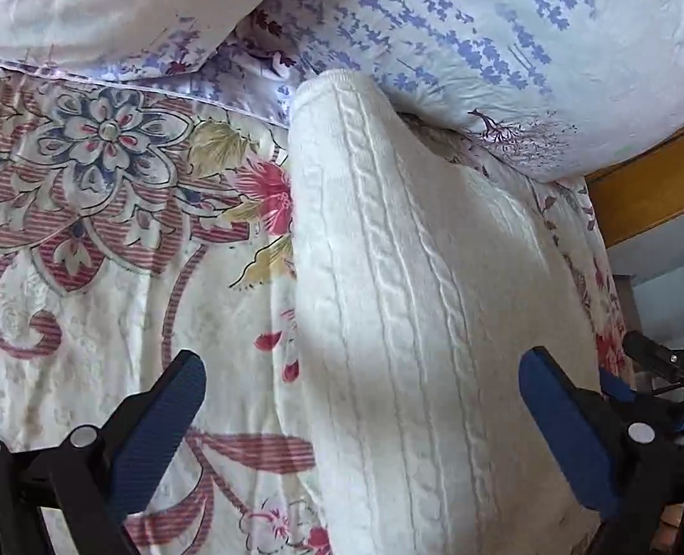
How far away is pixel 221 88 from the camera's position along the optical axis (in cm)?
17.1

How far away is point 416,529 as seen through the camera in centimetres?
10.6

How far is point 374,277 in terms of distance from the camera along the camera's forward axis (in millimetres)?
133

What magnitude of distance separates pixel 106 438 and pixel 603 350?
473 mm

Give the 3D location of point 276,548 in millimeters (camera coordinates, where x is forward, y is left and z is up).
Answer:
(123, 27, -106)

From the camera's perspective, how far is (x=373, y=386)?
0.402 feet

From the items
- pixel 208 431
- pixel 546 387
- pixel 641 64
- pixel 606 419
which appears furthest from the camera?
pixel 641 64

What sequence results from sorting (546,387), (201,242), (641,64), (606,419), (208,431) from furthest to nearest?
(641,64), (201,242), (208,431), (546,387), (606,419)

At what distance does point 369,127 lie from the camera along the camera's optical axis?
0.515 feet

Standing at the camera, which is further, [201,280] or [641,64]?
[641,64]

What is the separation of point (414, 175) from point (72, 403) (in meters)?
0.159

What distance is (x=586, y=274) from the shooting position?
1.327ft

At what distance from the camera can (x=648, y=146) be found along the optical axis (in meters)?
0.276

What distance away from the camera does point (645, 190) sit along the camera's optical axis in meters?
1.194

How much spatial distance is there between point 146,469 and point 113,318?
2.57 inches

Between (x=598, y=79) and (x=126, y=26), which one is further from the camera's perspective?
(x=598, y=79)

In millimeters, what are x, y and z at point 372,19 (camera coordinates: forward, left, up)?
(163, -14, 128)

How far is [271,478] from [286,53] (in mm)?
201

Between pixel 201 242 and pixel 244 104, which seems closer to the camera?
pixel 201 242

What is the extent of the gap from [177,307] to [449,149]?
22.9 cm

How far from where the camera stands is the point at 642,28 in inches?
5.78

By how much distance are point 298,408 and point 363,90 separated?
143 millimetres

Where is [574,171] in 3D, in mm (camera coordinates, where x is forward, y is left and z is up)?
(315, -222, 99)
